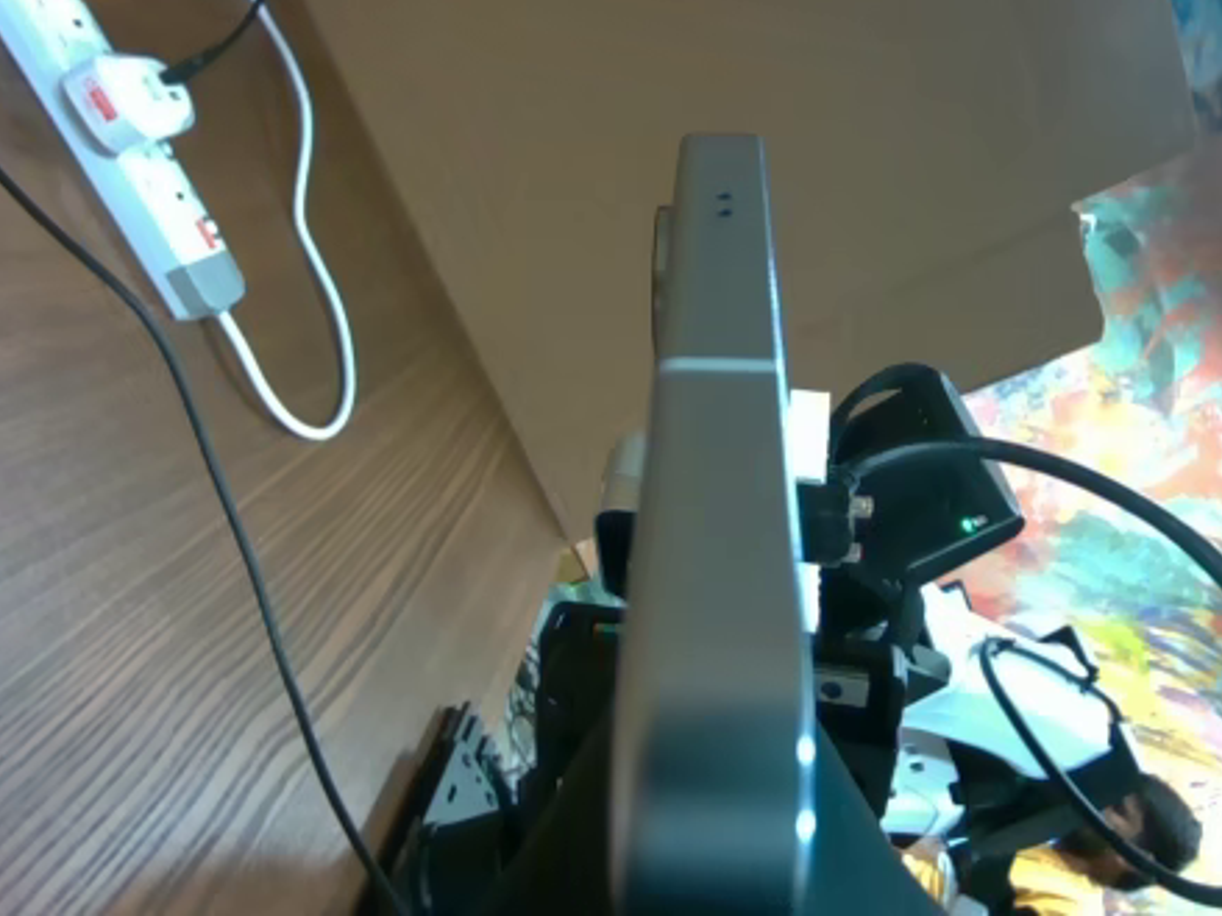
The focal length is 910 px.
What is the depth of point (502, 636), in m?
0.819
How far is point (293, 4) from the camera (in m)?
0.851
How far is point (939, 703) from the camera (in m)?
0.398
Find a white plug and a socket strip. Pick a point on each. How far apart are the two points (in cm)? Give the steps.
White plug: at (132, 107), depth ≈ 49.4 cm
Socket strip: at (40, 15), depth ≈ 48.9 cm
Gap across the image ≈ 6.9 cm
Depth gap = 49.4 - 48.9 = 0.5 cm
Distance = √(gap across the image² + depth gap²) = √(6.9² + 0.5²) = 6.9 cm
